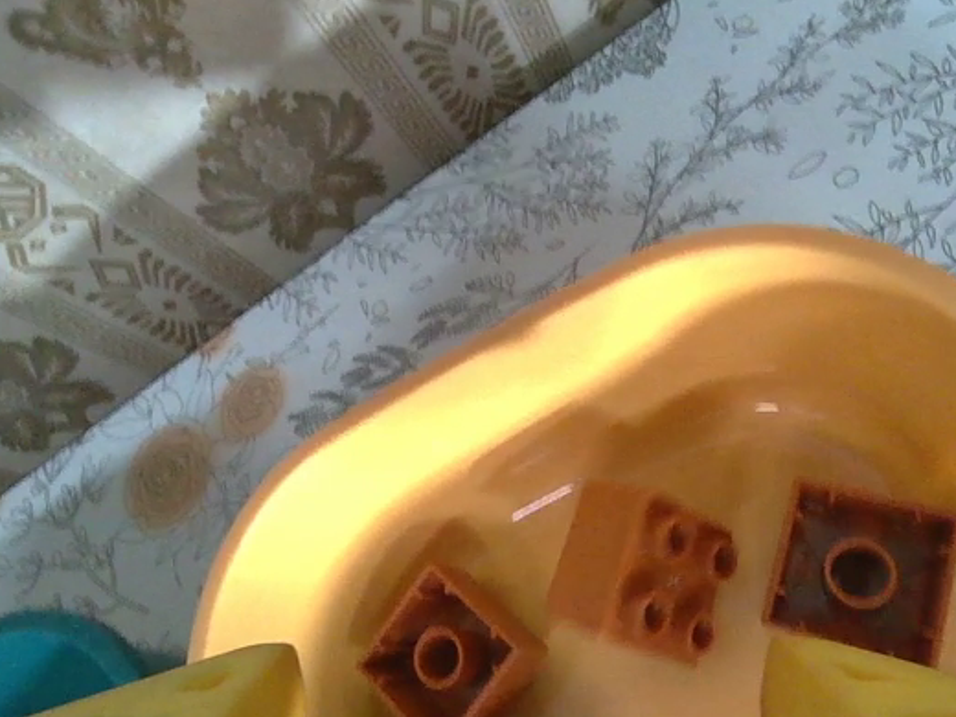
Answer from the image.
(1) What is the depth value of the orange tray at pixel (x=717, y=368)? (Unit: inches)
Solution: 6.3 inches
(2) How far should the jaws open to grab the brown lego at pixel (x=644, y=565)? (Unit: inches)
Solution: 1.4 inches
